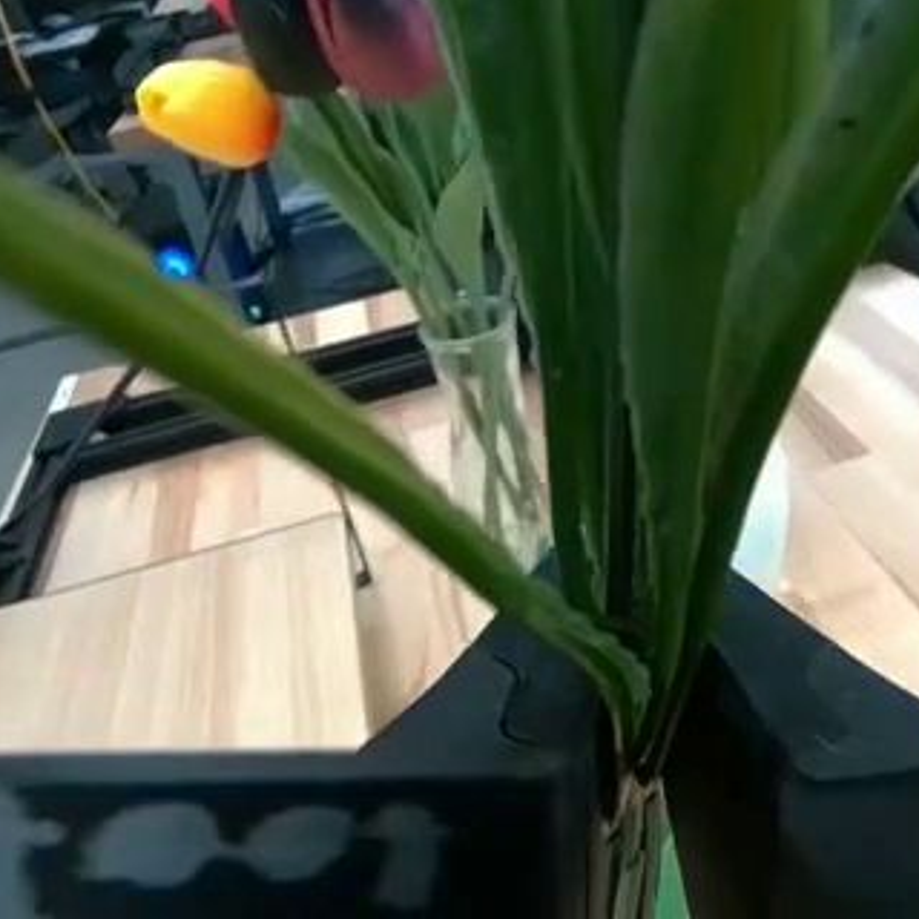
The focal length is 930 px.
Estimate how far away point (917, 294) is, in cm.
67.1
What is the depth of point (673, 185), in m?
0.075
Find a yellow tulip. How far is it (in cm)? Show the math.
Location: (211, 110)
Endpoints: (136, 91), (281, 127)
Size in pixels = √((281 - 136)² + (127 - 91)²) = 149 px
Actual size ≈ 4.5 cm
Distance from the camera = focal length × actual size / size in pixels = 930 × 4.5 / 149 = 28.1 cm
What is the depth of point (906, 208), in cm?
43.9
